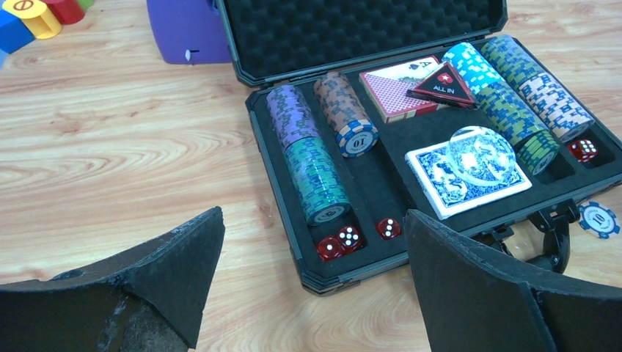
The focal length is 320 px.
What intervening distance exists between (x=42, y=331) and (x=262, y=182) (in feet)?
0.93

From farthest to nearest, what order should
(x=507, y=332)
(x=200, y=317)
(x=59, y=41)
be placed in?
(x=59, y=41)
(x=200, y=317)
(x=507, y=332)

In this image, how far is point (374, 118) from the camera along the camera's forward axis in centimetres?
31.0

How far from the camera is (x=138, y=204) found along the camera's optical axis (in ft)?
1.04

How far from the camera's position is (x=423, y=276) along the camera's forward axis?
0.12 metres

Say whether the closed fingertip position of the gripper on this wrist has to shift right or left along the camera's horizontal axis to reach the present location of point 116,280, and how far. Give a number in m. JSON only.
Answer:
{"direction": "left", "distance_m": 0.043}

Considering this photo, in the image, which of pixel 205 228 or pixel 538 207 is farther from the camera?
pixel 538 207

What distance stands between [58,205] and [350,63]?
337 millimetres

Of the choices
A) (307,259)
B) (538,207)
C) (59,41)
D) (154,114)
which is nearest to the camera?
(307,259)

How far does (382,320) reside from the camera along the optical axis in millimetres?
269

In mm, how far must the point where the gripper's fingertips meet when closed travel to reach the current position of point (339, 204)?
106

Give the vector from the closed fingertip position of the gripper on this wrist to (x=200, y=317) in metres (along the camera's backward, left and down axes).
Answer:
(0.029, 0.043, 0.035)

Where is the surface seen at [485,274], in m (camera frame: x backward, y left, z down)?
(-0.081, -0.043, 0.025)

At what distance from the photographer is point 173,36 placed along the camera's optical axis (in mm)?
388

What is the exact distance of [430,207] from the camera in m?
0.26

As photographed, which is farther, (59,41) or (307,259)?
(59,41)

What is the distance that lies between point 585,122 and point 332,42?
0.26m

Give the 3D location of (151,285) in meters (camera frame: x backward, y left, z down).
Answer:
(-0.083, 0.044, 0.028)

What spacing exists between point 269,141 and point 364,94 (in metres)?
0.11

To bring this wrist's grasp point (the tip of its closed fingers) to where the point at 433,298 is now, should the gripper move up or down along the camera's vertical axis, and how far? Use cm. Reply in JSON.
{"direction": "down", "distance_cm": 2.6}

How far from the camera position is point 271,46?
13.42 inches

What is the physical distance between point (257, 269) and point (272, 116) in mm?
143

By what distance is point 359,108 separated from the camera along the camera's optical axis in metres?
0.30

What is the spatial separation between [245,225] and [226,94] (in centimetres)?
17.9

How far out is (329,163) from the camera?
27.2 centimetres

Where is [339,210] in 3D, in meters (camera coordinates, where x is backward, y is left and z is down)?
(-0.263, -0.019, 0.026)

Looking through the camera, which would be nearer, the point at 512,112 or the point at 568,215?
the point at 568,215
